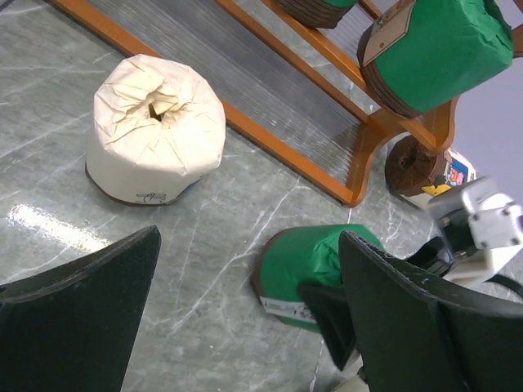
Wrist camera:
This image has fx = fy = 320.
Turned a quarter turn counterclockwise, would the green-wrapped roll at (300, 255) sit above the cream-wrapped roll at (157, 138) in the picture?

yes

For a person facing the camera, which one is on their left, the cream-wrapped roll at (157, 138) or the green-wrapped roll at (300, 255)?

the green-wrapped roll

